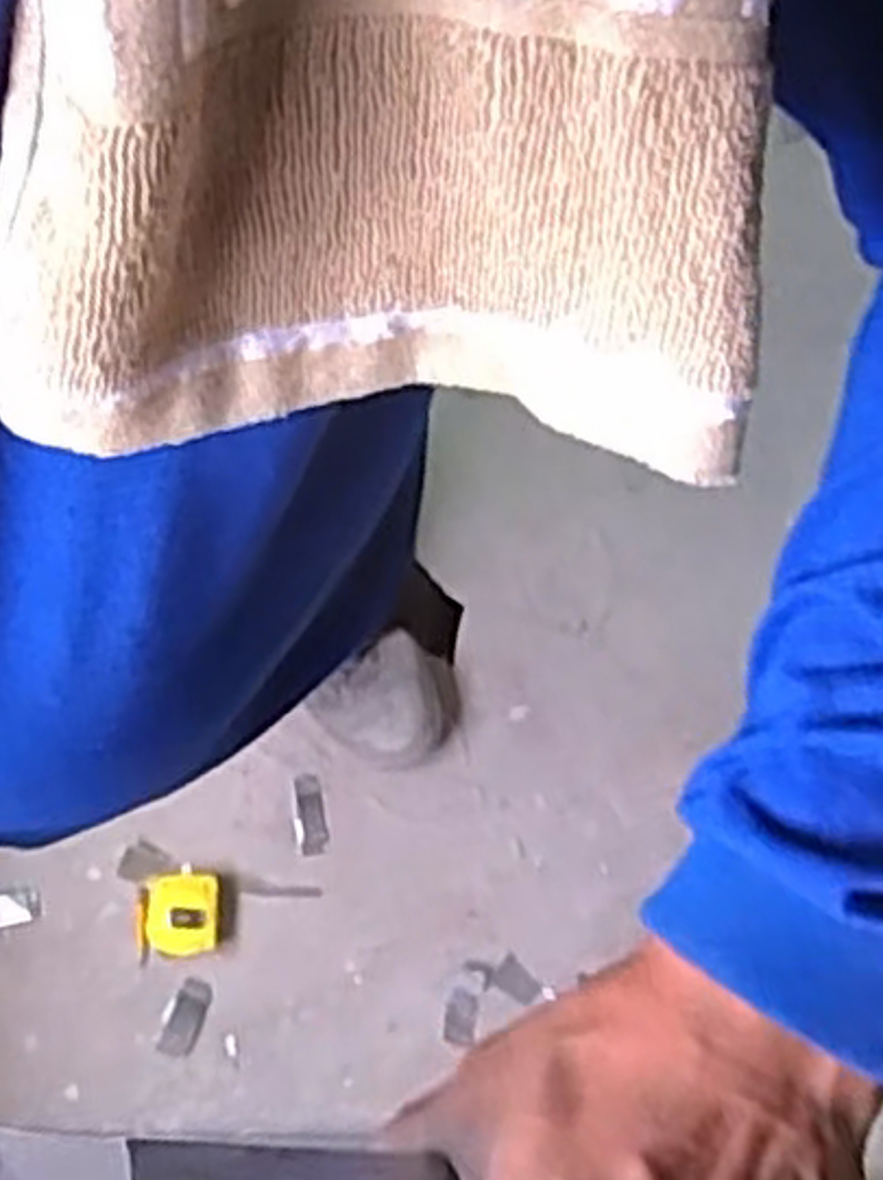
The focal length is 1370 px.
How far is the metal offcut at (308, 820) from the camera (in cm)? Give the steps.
Opposite edges: (303, 774), (314, 856)
Physical span ≈ 8.1 cm
Span in the image = √((314 - 303)² + (856 - 774)²) = 83 px
Distance from the camera = focal length × physical span / span in the image = 1370 × 8.1 / 83 = 133.7 cm
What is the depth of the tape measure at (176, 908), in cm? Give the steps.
Opposite edges: (181, 867), (181, 961)
Physical span ≈ 8.8 cm
Span in the image = 961 - 867 = 94 px
Distance from the camera = focal length × physical span / span in the image = 1370 × 8.8 / 94 = 128.3 cm
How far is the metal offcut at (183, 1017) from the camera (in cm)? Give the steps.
Opposite edges: (199, 978), (168, 1056)
Physical span ≈ 7.9 cm
Span in the image = √((199 - 168)² + (1056 - 978)²) = 84 px
Distance from the camera = focal length × physical span / span in the image = 1370 × 7.9 / 84 = 128.8 cm
